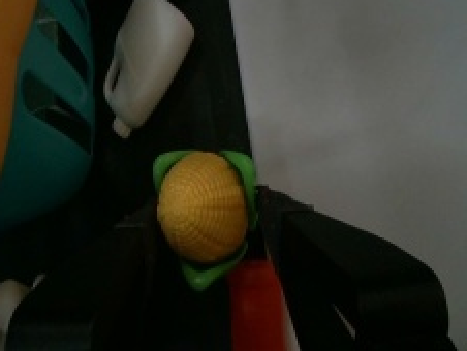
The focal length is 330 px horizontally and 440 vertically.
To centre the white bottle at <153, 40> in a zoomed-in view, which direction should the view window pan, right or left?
left
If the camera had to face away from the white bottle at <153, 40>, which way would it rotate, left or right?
right
